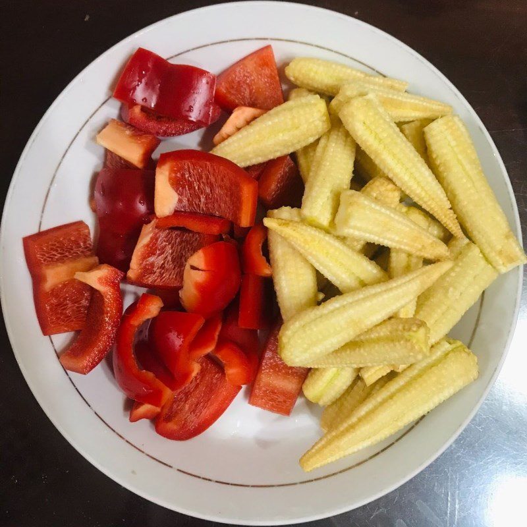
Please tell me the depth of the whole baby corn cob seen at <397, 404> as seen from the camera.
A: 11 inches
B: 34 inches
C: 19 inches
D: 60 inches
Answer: A
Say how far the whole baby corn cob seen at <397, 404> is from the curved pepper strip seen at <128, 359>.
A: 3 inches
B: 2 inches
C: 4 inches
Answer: C
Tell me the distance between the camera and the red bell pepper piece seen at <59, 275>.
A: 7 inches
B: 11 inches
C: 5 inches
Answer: B
